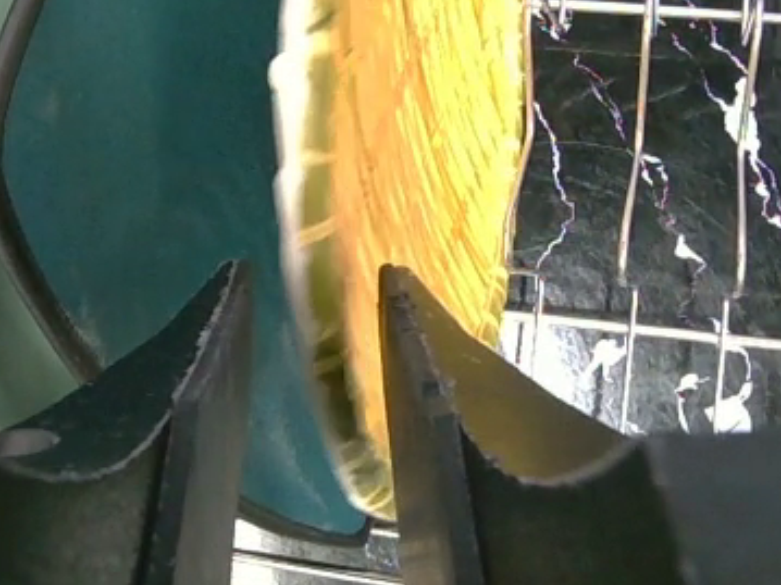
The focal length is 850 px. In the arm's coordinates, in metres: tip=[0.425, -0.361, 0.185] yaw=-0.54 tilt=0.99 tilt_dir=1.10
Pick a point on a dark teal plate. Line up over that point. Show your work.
Dark teal plate: at (120, 148)
Spot straight below the gripper: (322, 289)
Error right in the image: about -0.035 m
Error up in the image: about 0.024 m
Image right, in the arm's axes = (cos(yaw), sin(yaw)) = (cos(-0.54), sin(-0.54)) = (0.858, -0.514)
Image up, in the arm's axes = (-sin(yaw), cos(yaw)) = (0.514, 0.858)
Move = error right * image right + error up * image up = -0.035 * (0.858, -0.514) + 0.024 * (0.514, 0.858) = (-0.018, 0.039) m
Target = tip + move = (0.425, -0.361) + (-0.018, 0.039) = (0.407, -0.322) m
Distance to move = sqrt((-0.018)^2 + 0.039^2) = 0.043 m
Lined up before the move (within 0.02 m)? 0.043 >= 0.02, so no
